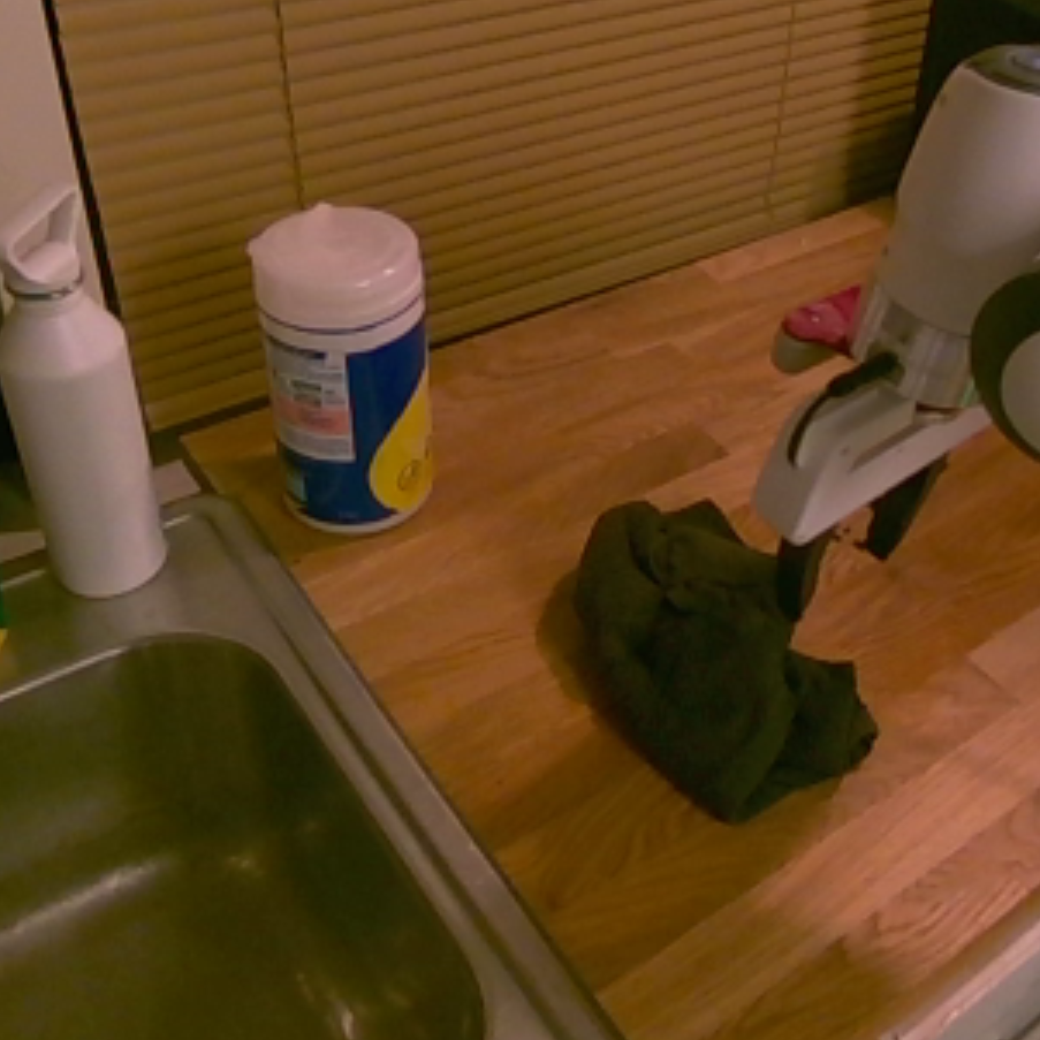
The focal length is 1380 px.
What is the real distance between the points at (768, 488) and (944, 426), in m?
0.122
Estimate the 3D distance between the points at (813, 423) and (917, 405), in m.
0.075
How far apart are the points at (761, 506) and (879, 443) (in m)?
0.069
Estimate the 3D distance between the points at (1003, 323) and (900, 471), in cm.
19.7
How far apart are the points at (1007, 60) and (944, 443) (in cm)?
23.8
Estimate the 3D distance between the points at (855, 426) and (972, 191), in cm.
13.0
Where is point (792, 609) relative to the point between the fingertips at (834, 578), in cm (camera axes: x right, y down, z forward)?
-2.7, 1.1, -3.9
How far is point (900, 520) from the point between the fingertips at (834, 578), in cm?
5.4
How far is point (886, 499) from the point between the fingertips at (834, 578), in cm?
5.8
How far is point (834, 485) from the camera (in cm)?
69.8
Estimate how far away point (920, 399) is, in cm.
70.2
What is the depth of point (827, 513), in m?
0.712
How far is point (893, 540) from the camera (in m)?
0.851
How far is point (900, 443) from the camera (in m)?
0.734
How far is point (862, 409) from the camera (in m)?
0.693
